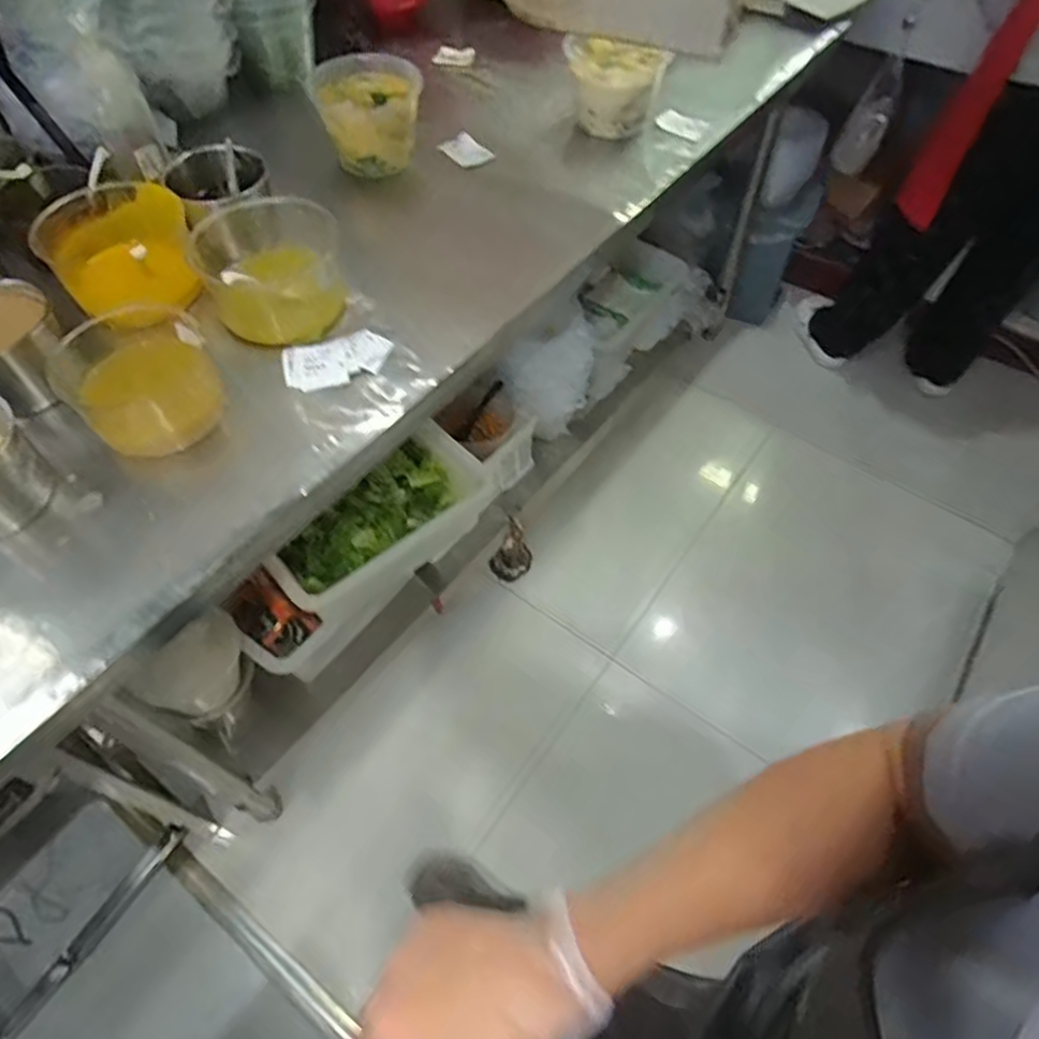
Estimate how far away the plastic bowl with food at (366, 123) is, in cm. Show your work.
Edges: (366, 52), (366, 178)
Physical size ~ 19.3 cm
Apparent size = 178 - 52 = 126 px
Focal length ~ 680 px
Depth = focal length * physical size / apparent size = 680 * 19.3 / 126 = 104.2 cm
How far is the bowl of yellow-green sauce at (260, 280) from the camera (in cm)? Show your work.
Edges: (196, 270), (341, 270)
Physical size ~ 18.5 cm
Apparent size = 341 - 196 = 145 px
Depth = focal length * physical size / apparent size = 680 * 18.5 / 145 = 86.8 cm
